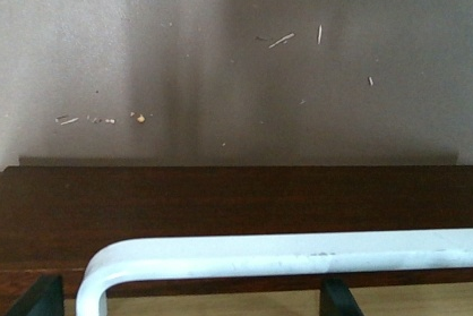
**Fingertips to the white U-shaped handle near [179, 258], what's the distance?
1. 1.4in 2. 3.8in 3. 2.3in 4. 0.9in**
1.

